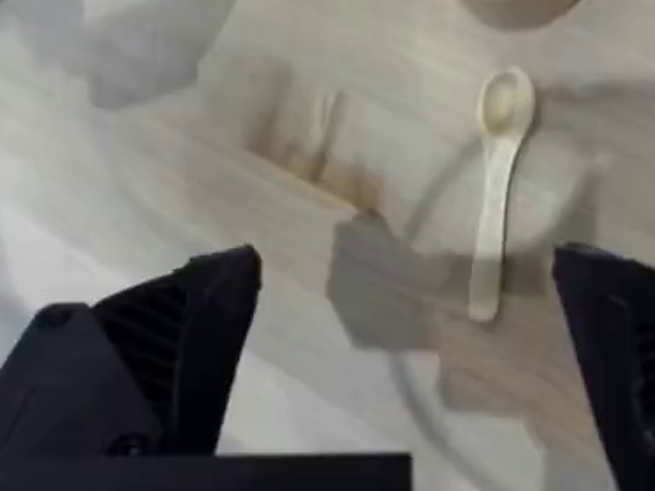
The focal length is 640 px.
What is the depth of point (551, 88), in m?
0.274
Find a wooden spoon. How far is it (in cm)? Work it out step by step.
Pixel: (506, 111)
Opposite edges: (497, 311), (509, 69)
Size in the image = sqrt((509 - 497)^2 + (311 - 69)^2) = 242 px
True size: about 10.6 cm
Distance = focal length * true size / size in the image = 640 * 10.6 / 242 = 28.0 cm
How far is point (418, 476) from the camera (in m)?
0.305
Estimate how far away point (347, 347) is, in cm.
31.0
